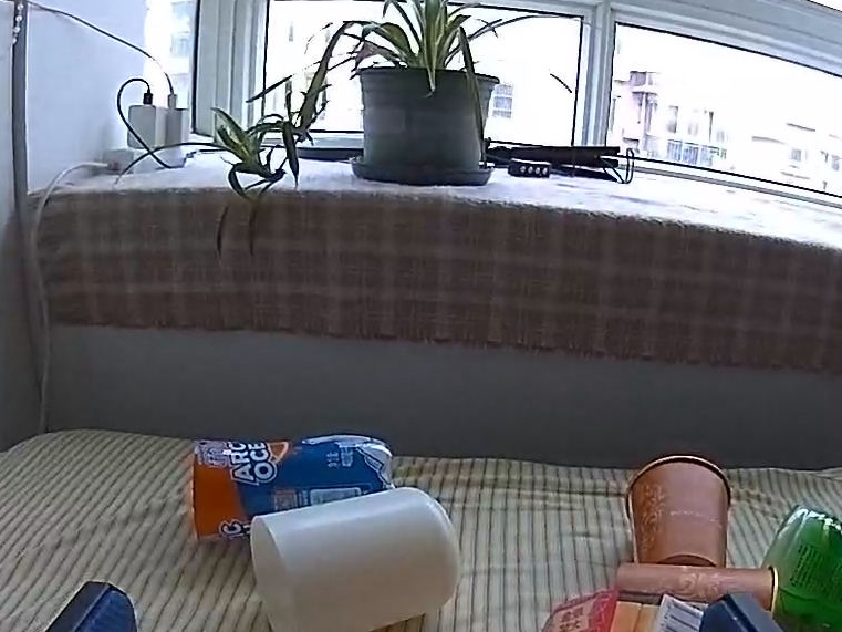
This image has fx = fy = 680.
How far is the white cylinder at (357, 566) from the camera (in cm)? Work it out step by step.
Physical size ≈ 6.7 cm
Opposite edges: (343, 499), (370, 629)
Size in pixels = √((370 - 343)² + (629 - 499)²) = 133 px
Distance from the camera = focal length · physical size / size in pixels = 680 · 6.7 / 133 = 34.3 cm
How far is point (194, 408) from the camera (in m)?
0.636
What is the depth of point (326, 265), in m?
0.583
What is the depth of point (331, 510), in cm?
33.6
